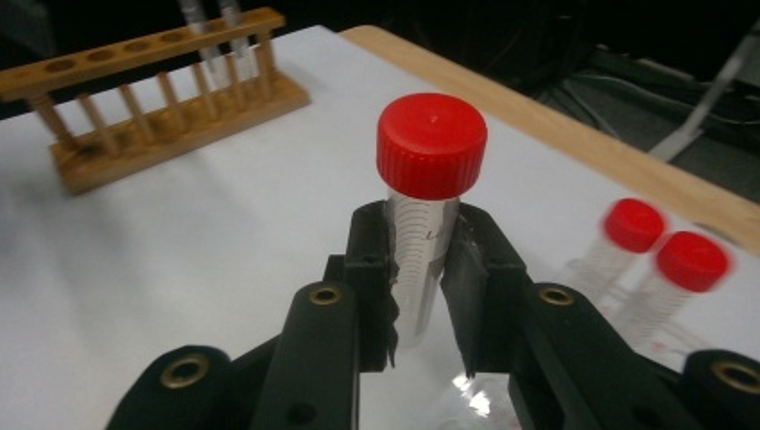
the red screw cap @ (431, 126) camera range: 2.4 inches
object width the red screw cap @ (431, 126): 0.6 inches
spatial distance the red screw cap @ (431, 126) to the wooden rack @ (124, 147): 15.0 inches
